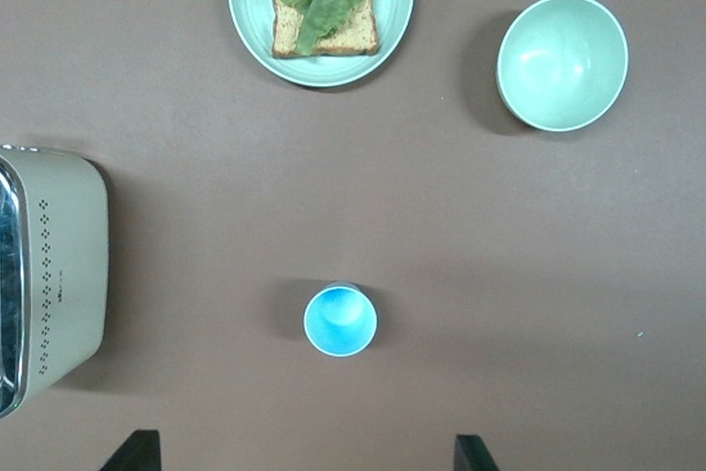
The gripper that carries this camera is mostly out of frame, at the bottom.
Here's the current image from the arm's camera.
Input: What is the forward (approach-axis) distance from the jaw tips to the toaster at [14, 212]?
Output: 265mm
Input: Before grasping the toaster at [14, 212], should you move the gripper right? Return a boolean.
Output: False
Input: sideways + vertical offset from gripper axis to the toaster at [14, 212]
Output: 266mm to the left / 91mm up
